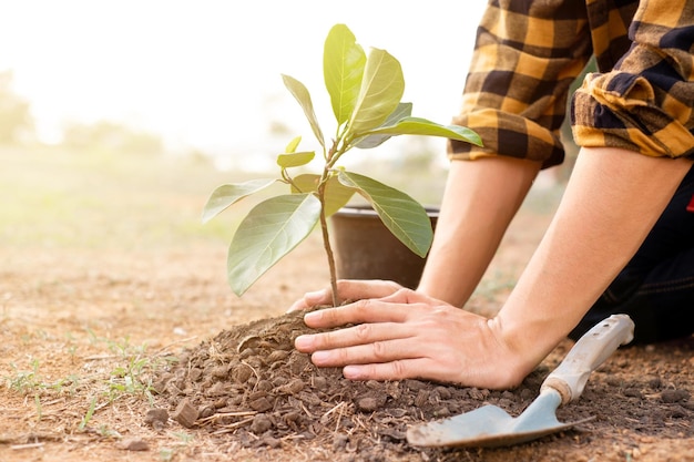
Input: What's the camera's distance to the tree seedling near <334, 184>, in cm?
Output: Looks like 92.5 centimeters.
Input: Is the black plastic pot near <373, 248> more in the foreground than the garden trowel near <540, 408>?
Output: no
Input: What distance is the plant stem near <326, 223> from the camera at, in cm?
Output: 92.6 centimeters from the camera.
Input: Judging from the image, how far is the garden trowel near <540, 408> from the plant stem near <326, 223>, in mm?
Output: Just about 247 millimeters.
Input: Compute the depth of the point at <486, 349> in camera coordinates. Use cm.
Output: The point at <486, 349> sits about 87.8 centimeters away.
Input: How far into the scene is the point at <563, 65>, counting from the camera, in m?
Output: About 1.073 meters.
